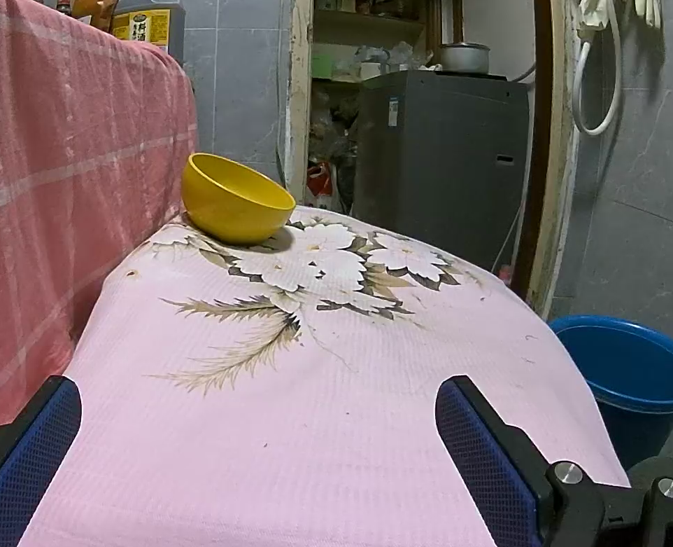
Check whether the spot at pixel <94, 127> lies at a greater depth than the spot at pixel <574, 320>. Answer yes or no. No
